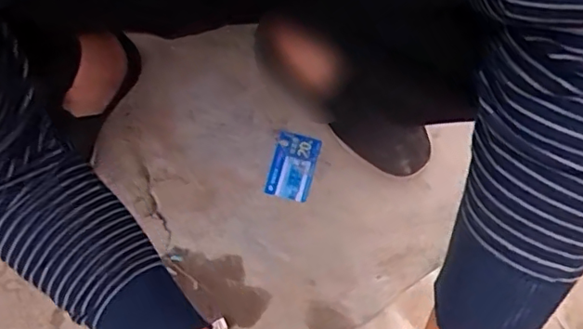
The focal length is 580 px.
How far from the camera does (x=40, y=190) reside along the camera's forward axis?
422 mm

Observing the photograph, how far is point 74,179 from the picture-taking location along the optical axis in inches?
17.53

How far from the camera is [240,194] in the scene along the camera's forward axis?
0.711 m

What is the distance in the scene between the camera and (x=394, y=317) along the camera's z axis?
663mm

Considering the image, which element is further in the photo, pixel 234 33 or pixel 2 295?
pixel 234 33

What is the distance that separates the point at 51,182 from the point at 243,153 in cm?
32.7

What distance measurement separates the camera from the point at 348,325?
25.80 inches

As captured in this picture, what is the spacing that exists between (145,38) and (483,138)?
577 millimetres

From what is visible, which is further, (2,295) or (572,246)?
(2,295)

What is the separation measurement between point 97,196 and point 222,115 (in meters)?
0.323

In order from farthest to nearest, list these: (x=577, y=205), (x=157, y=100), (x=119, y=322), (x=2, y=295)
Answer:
(x=157, y=100) → (x=2, y=295) → (x=119, y=322) → (x=577, y=205)

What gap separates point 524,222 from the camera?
28.9 centimetres

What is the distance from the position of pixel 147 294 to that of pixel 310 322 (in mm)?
281

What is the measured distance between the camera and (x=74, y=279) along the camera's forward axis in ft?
1.357

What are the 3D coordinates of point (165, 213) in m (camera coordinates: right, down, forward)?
(-0.155, 0.060, 0.714)

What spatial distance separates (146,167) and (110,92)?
0.336 ft

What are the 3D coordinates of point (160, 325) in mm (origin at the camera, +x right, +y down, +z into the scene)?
(-93, 114, 409)

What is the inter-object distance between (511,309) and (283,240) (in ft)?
1.342

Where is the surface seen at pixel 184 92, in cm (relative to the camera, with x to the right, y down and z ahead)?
(-14.2, -9.5, 76.7)

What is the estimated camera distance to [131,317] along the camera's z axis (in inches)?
15.98

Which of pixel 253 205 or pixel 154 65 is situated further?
pixel 154 65

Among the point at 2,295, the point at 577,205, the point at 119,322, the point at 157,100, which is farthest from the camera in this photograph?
the point at 157,100

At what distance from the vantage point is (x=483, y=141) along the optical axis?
1.032 feet
